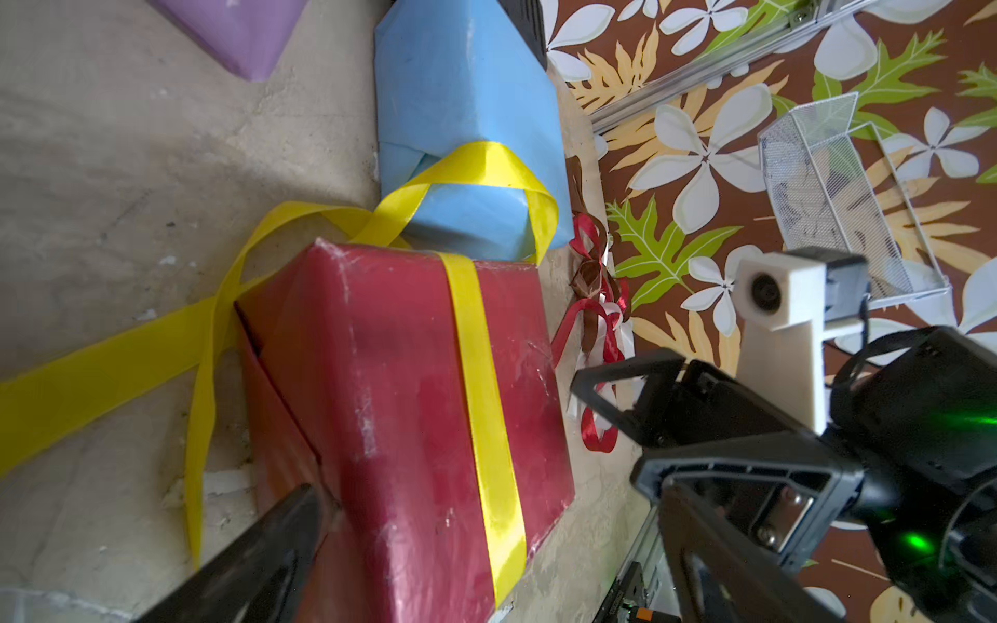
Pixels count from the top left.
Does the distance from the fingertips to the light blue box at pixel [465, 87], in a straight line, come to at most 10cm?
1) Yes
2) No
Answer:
2
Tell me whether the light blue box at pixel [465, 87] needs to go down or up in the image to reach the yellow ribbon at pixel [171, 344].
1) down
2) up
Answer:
1
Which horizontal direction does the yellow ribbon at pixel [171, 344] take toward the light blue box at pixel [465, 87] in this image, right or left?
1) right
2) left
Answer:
1
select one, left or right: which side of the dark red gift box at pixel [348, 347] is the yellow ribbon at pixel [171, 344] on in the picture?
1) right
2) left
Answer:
2
